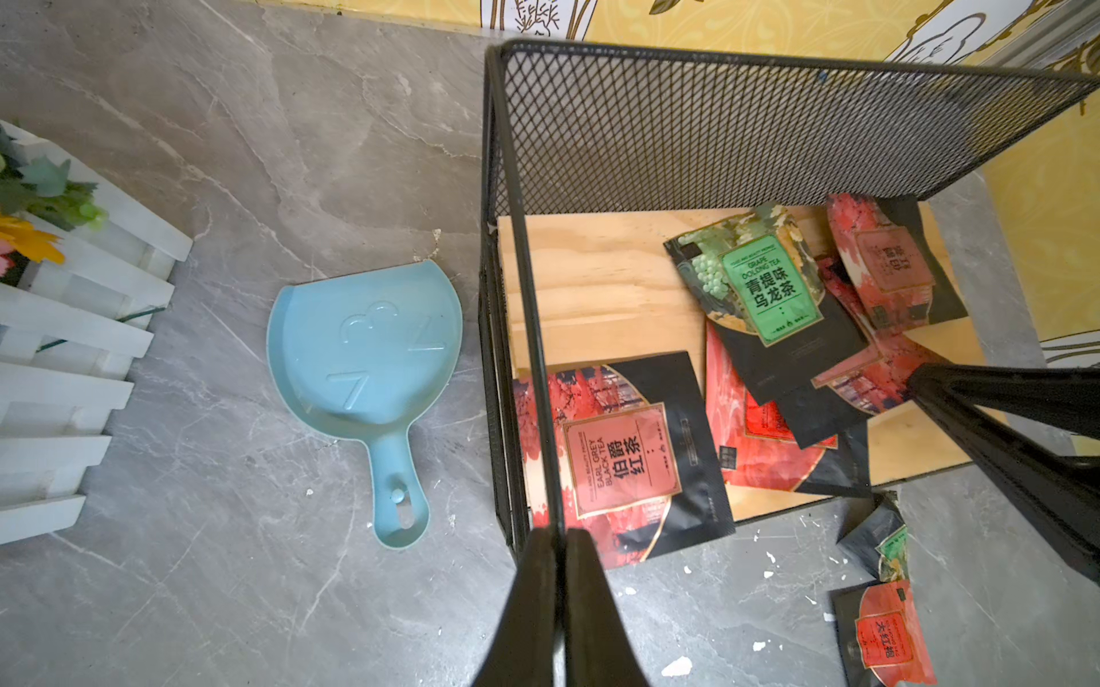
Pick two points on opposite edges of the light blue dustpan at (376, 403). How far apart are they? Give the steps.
Actual size ≈ 20.6 cm
Edges: (353, 274), (403, 546)
Size in the image = √((403 − 353)² + (546 − 274)²) = 277 px
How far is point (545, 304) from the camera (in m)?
0.173
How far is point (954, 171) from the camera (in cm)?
22.0
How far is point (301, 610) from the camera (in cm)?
27.1
